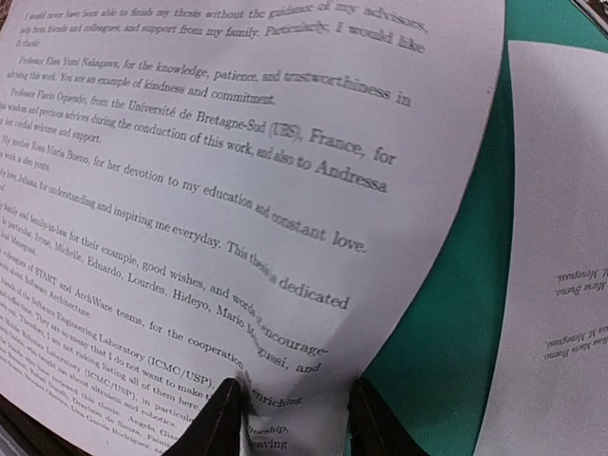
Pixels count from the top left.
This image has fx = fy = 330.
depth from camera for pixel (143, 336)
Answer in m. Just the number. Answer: 0.100
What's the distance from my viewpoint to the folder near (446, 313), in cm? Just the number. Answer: 8.8
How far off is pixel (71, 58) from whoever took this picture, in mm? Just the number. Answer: 91
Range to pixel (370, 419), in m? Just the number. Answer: 0.072
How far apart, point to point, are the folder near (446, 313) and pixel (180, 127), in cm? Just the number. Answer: 9.8
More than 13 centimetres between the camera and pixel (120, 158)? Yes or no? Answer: no
